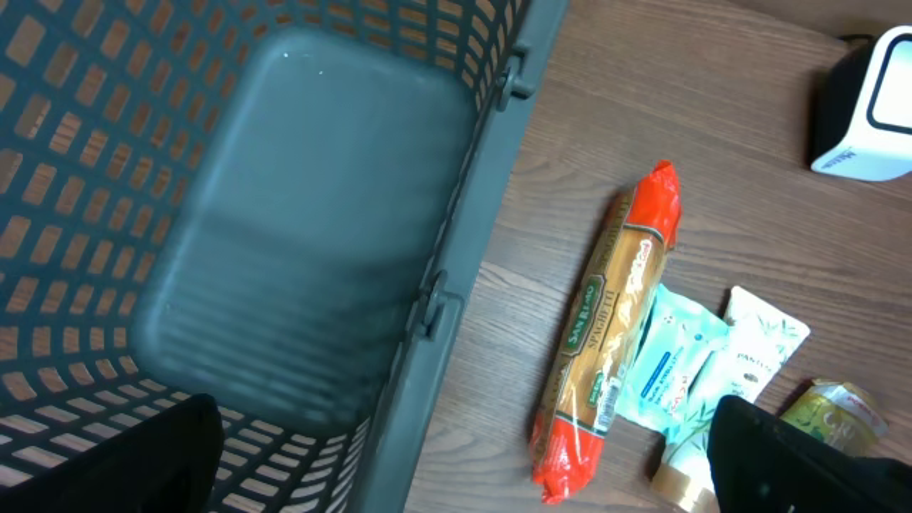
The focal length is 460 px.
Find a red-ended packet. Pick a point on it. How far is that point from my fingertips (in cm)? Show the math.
Where the fingertips would meet: pixel (453, 421), depth ≈ 9.5 cm
Red-ended packet: pixel (616, 291), depth ≈ 40.9 cm
Forward = object depth − fingertip depth = 40.9 − 9.5 = 31.4 cm
Right of the fingertips ≈ 14.1 cm
Down from the fingertips ≈ -0.4 cm
Total distance = √(forward² + right² + down²) = √(31.4² + 14.1² + (-0.4)²) = 34.4 cm
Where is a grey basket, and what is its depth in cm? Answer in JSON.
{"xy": [261, 147], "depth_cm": 44.2}
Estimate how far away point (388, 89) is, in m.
0.457
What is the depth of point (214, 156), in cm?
43.1
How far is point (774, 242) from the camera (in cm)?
47.7
